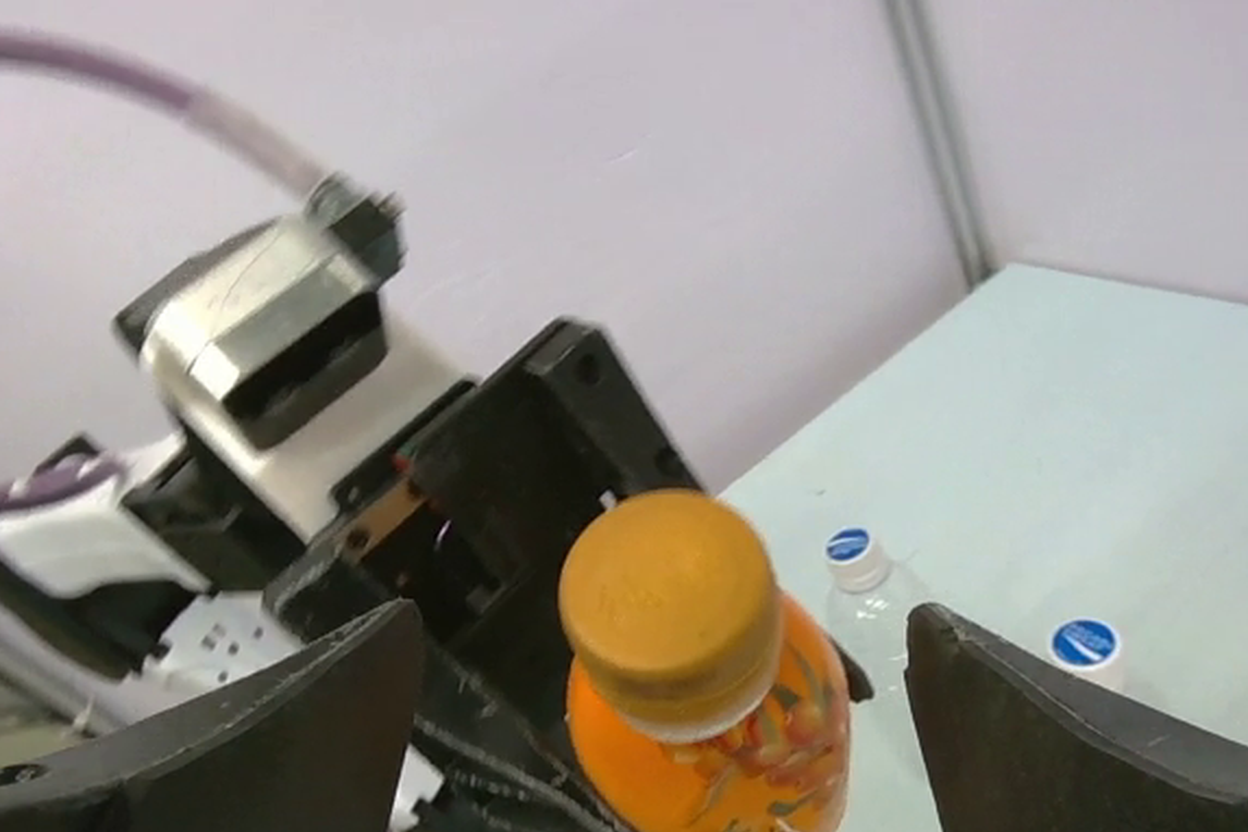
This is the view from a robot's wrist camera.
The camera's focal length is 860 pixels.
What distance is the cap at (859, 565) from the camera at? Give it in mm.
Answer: About 451 mm from the camera.
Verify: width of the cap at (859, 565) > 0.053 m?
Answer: no
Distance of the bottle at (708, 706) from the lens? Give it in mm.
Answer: 147 mm, roughly.
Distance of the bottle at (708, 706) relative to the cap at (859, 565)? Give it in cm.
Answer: About 31.9 cm.
